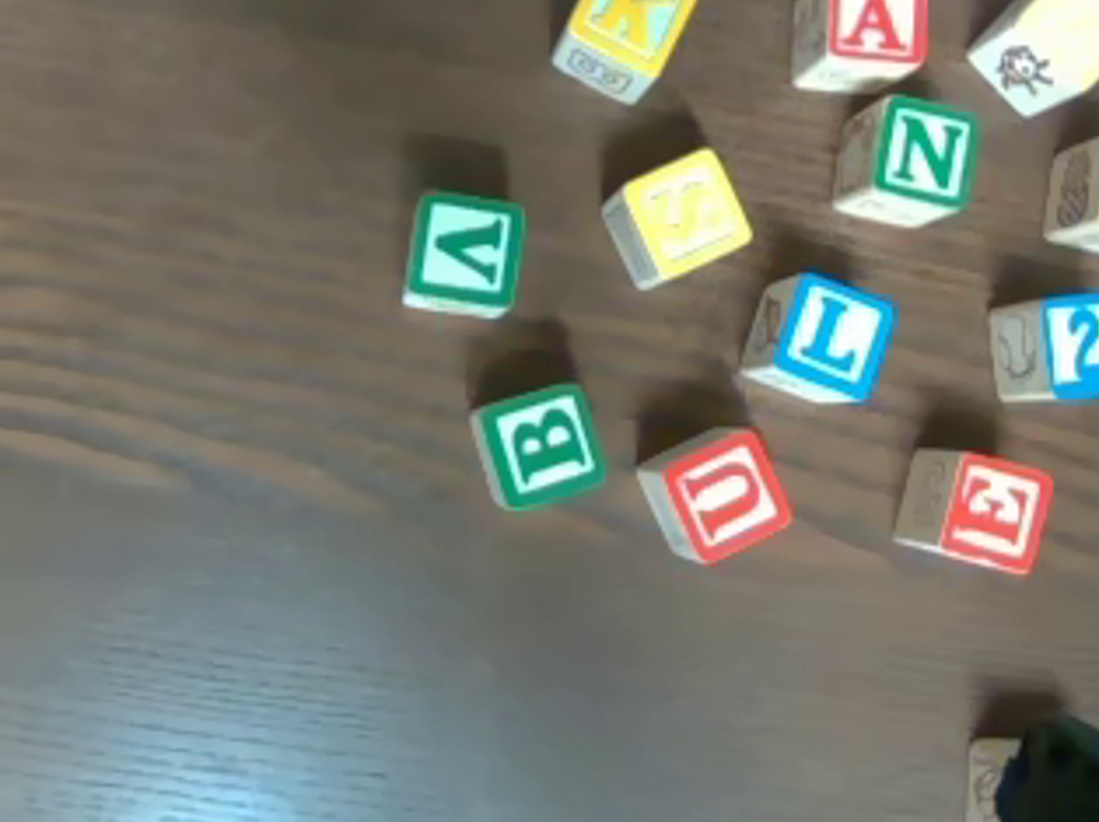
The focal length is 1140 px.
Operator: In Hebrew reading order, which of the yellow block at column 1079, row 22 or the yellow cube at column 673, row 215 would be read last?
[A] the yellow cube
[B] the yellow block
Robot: A
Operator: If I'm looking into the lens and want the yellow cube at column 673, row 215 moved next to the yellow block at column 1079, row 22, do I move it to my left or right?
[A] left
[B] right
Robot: A
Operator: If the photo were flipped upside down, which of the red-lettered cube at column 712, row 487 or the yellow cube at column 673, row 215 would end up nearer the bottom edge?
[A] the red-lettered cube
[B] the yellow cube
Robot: B
